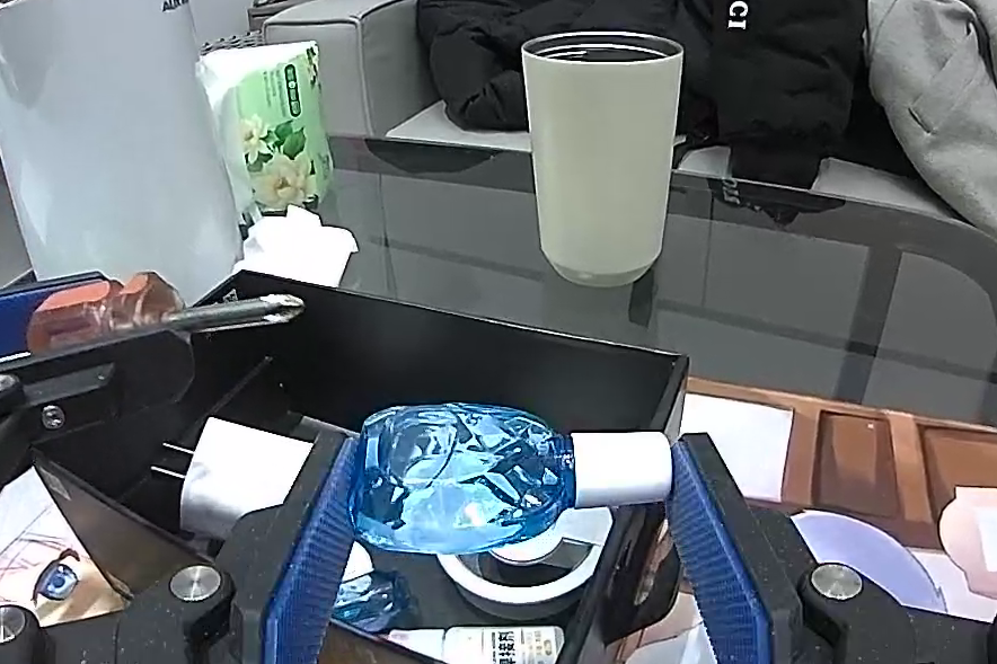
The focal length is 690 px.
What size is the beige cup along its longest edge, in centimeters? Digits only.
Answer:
14.7
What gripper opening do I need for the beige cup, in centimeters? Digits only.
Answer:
7.3
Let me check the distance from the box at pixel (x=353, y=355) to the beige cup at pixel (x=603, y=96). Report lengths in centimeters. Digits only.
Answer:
17.0
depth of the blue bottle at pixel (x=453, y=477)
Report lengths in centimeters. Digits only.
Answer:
11.2
